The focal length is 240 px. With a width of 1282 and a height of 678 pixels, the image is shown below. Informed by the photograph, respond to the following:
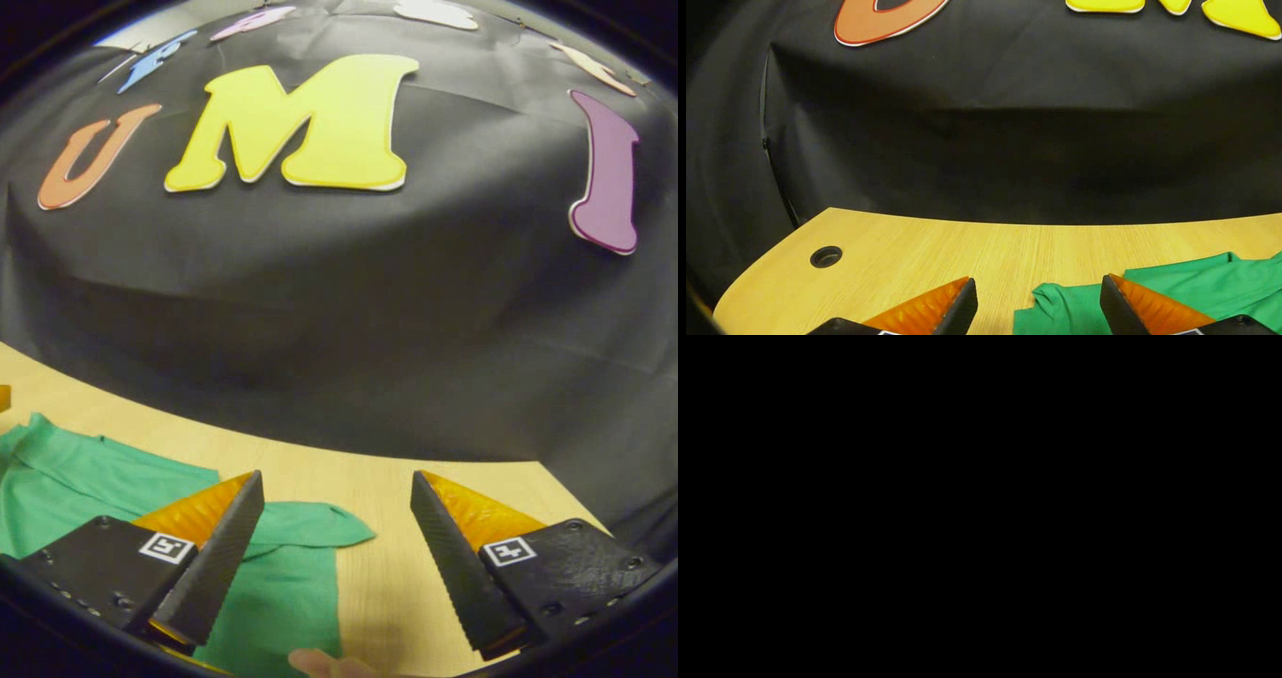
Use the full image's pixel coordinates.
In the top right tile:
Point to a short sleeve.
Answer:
(1052, 302)

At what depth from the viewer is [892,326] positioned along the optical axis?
7.1cm

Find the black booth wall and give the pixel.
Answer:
[1037, 138]

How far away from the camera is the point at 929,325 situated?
0.076 meters

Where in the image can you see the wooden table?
(1001, 248)

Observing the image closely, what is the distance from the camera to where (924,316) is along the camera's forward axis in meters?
0.083

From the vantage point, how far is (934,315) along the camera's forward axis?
85 mm
